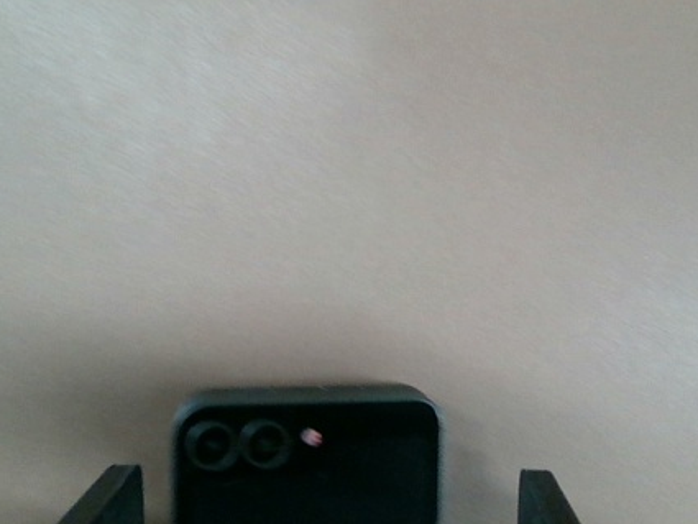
The small black folded phone @ [309, 516] or pixel [657, 234]: which one is nearer the camera?
Answer: The small black folded phone @ [309, 516]
Quick one: depth of pixel [38, 202]?
Answer: 167 millimetres
Please tell me the depth of pixel [534, 222] as seen from the camera.
Answer: 189 millimetres
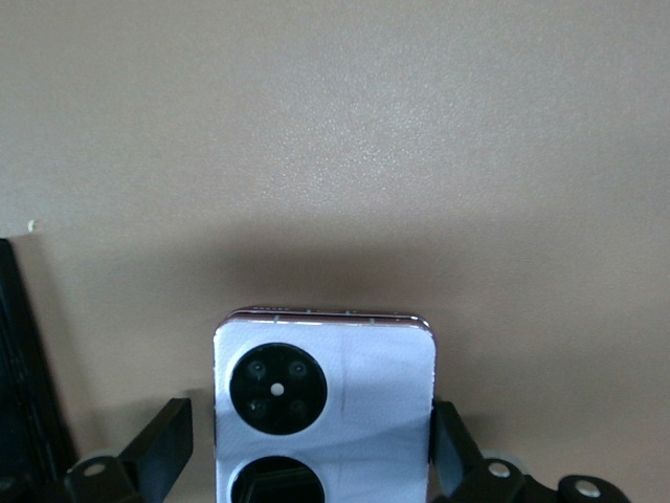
Pixel [132, 465] or the lilac-white phone @ [322, 405]: which one is nearer the camera?
Answer: Pixel [132, 465]
Quick one: depth of pixel [575, 233]?
Answer: 140 millimetres
Please tell me the depth of pixel [147, 355] as seen from the camera.
Answer: 148 millimetres
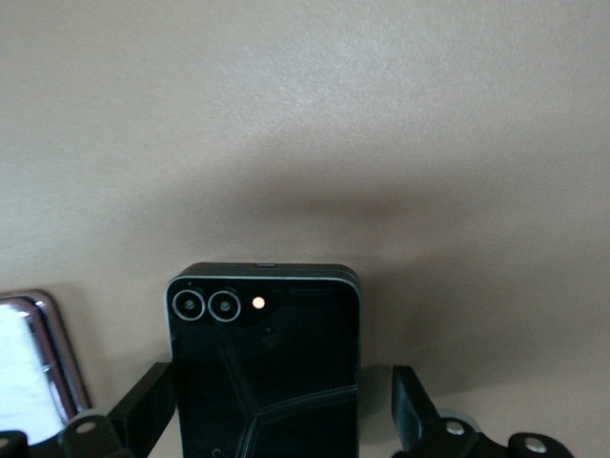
Quick one: depth of the small black folded phone @ [265, 363]?
Answer: 135 millimetres
Please tell me the depth of pixel [339, 66] as seen from the camera.
Answer: 123 millimetres
